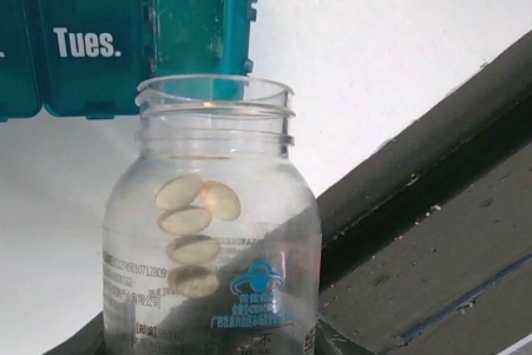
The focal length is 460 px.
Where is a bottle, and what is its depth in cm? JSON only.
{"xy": [210, 230], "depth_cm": 8.8}
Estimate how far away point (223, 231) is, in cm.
8.8
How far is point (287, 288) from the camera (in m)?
0.094
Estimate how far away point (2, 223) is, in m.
0.167
